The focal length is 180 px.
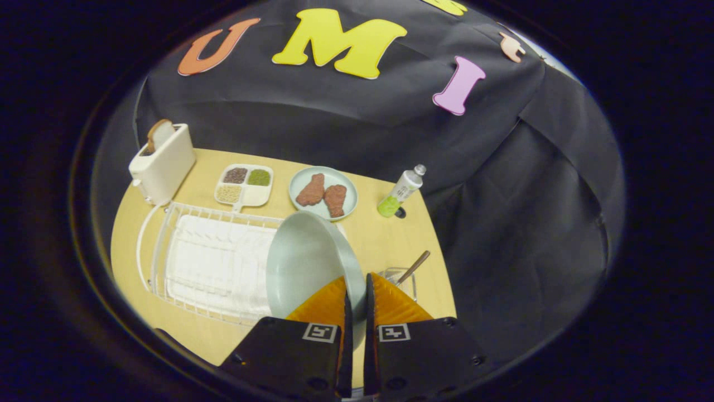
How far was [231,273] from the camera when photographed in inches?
11.16

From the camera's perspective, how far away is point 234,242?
1.101ft

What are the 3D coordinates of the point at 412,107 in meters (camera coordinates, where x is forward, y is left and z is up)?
(0.548, -0.185, 0.414)

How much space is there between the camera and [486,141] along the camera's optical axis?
669 mm

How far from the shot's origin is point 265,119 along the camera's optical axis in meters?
0.500

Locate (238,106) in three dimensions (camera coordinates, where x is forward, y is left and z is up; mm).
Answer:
(414, 434, 400)

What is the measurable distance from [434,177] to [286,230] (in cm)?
82.5

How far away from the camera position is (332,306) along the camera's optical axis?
9.2 centimetres

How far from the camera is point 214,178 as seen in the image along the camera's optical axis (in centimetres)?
42.9

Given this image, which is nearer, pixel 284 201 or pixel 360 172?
pixel 284 201

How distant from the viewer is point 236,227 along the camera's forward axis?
36.0cm

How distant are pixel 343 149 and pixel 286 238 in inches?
21.69

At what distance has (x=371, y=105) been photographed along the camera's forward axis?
534mm

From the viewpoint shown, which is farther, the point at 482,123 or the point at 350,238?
the point at 482,123

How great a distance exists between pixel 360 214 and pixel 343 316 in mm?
475

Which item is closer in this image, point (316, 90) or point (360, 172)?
point (316, 90)

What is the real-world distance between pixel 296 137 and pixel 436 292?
0.774 meters
